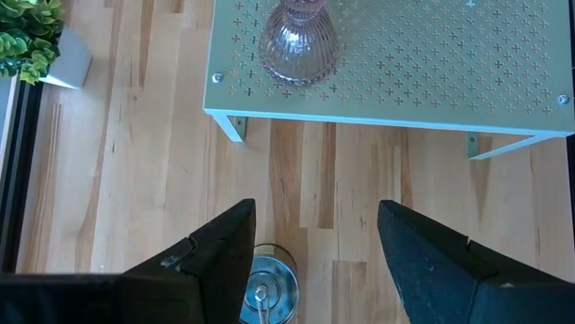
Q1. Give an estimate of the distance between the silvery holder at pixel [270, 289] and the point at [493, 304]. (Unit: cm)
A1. 27.9cm

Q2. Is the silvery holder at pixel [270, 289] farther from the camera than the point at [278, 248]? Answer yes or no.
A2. No

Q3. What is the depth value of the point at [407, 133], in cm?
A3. 41.5cm

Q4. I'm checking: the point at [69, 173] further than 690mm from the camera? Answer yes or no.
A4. No

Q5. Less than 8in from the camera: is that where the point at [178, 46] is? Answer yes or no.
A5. No

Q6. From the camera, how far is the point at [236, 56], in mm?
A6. 269mm

